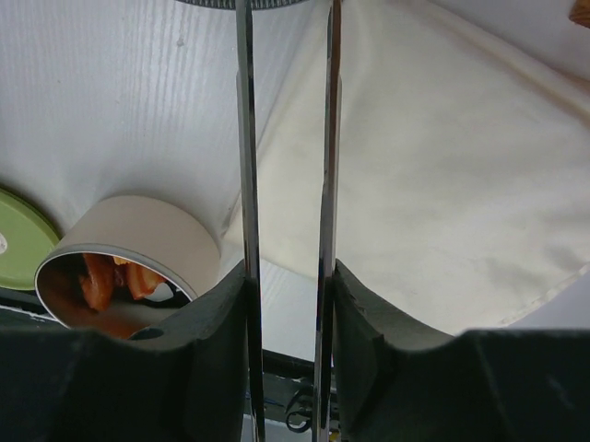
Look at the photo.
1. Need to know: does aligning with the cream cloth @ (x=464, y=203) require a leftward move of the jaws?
no
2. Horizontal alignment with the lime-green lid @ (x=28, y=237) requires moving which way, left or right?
left
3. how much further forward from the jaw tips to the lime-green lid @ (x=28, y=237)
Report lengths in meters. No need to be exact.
0.09 meters
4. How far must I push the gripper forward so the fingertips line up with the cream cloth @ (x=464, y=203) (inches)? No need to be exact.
3 inches
